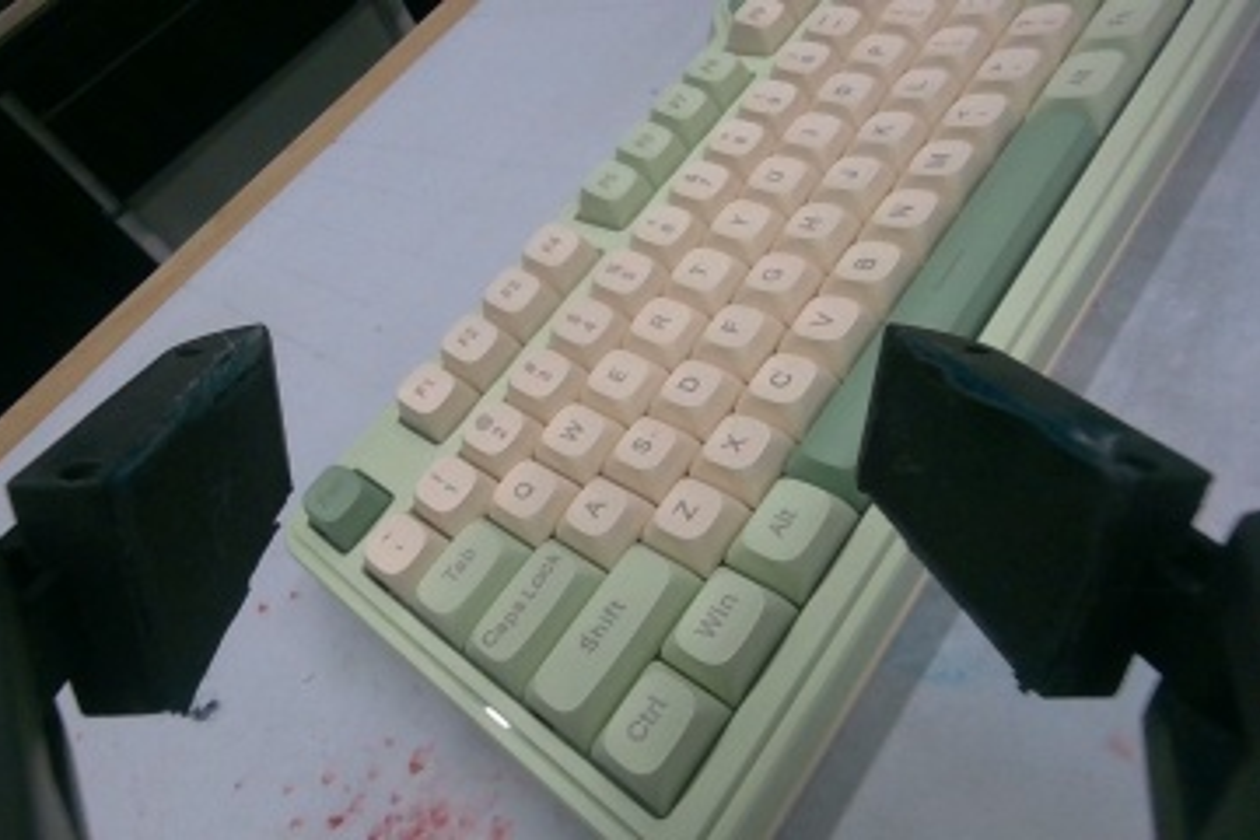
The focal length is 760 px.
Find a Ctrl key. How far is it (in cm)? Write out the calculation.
Position in the image: (652, 747)
Endpoints: (626, 785), (692, 686)
Size in the image = sqrt((692 - 626)^2 + (785 - 686)^2) = 119 px
Physical size: about 2.1 cm
Depth = focal length * physical size / size in the image = 760 * 2.1 / 119 = 13.4 cm
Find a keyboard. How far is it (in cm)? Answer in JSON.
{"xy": [593, 526], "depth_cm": 16.7}
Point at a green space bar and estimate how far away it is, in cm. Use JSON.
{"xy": [964, 278], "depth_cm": 16.8}
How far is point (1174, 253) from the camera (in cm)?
18.0
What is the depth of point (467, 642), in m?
0.170
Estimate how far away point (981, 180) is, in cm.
18.9
